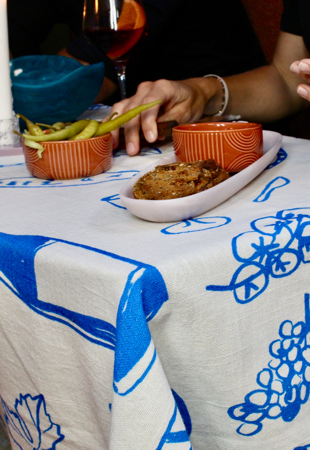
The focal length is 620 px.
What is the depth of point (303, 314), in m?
0.561
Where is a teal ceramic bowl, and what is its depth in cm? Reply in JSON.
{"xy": [53, 87], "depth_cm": 92.9}
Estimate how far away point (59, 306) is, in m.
0.541
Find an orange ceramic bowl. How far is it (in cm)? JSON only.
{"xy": [70, 158], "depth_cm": 74.5}
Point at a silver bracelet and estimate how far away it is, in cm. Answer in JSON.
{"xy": [224, 94], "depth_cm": 109.5}
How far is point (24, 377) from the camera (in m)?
0.586
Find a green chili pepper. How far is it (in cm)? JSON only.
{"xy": [61, 132], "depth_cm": 74.9}
